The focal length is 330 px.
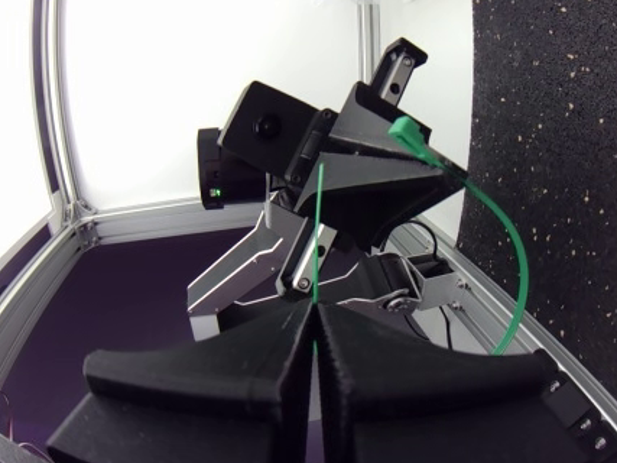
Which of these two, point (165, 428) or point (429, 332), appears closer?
point (165, 428)

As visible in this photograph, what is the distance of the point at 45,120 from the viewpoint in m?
0.55

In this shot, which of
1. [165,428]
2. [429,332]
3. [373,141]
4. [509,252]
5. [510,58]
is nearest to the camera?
[165,428]

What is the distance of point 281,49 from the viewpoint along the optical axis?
65.0cm

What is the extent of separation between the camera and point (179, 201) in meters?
0.73

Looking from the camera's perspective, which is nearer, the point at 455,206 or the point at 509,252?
the point at 509,252

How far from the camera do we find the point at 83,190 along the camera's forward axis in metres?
0.69

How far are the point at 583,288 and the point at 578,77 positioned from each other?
0.678ft

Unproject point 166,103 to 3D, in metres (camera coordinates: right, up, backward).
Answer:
(-0.321, 0.285, -0.652)

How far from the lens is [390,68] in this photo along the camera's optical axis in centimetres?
17.1

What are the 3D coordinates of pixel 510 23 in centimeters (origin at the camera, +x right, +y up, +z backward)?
(23.0, 23.6, -26.7)

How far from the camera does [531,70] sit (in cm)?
26.2

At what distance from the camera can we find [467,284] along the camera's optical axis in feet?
1.38

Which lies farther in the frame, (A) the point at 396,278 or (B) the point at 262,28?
(B) the point at 262,28

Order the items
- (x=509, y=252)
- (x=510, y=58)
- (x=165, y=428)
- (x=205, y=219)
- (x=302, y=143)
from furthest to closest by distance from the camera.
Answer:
(x=205, y=219) → (x=509, y=252) → (x=510, y=58) → (x=302, y=143) → (x=165, y=428)

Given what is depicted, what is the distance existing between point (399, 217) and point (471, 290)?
33.9 centimetres

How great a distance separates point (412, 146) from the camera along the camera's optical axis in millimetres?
91

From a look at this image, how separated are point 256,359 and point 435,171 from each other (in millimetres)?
74

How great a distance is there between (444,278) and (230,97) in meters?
0.57

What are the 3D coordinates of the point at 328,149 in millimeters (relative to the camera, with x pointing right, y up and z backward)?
(11, 44, -173)

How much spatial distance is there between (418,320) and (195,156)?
0.62 metres

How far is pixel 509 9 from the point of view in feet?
0.85

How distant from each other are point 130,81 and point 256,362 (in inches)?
30.47
